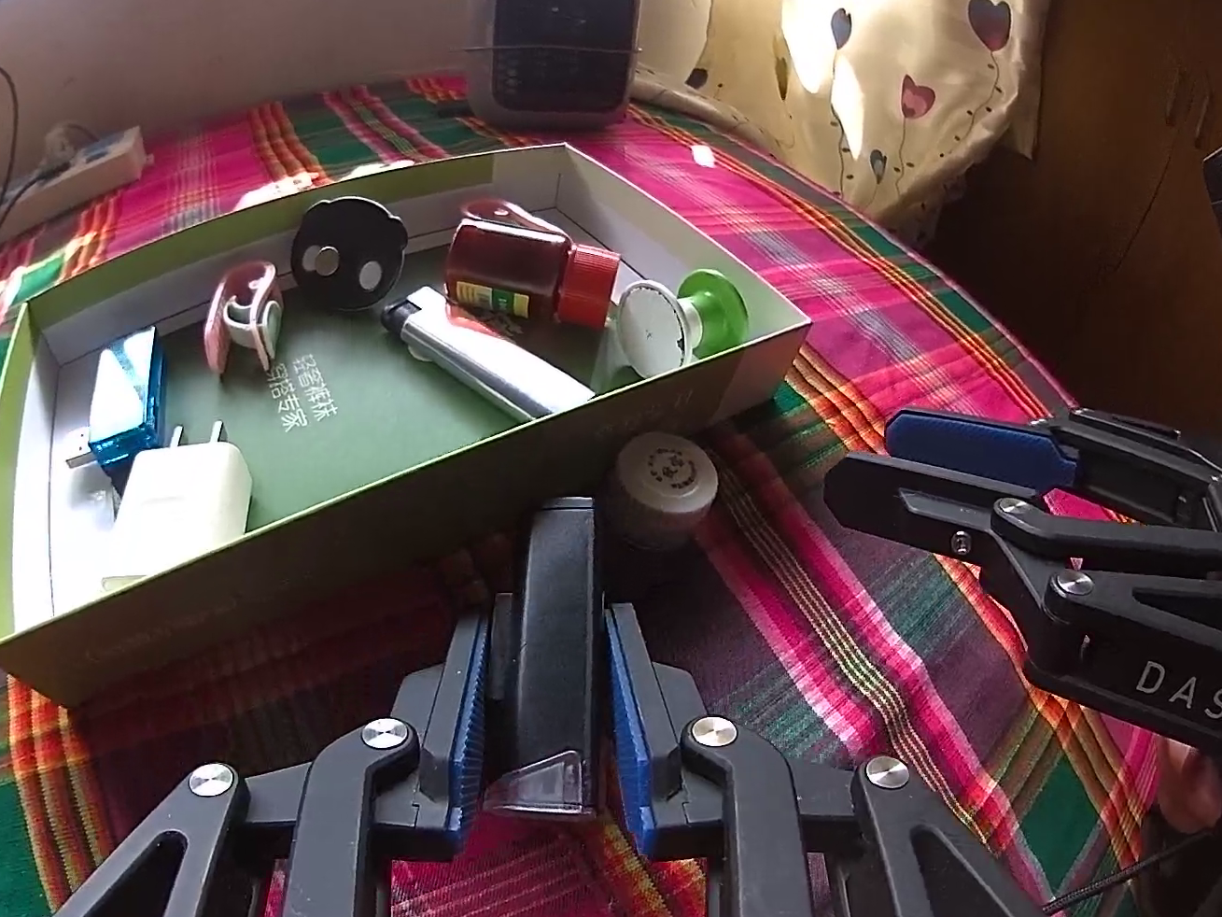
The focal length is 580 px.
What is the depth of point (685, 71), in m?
0.489
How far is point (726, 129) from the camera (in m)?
0.428
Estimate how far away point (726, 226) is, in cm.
27.8
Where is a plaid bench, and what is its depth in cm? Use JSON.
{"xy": [870, 363], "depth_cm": 21.3}
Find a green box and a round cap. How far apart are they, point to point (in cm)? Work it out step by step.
Green box: at (319, 578), depth ≈ 11.9 cm
Round cap: at (662, 485), depth ≈ 13.8 cm
Difference across the image ≈ 8.1 cm
Depth difference = 13.8 - 11.9 = 1.9 cm
Total distance = √(difference across the image² + depth difference²) = √(8.1² + 1.9²) = 8.3 cm
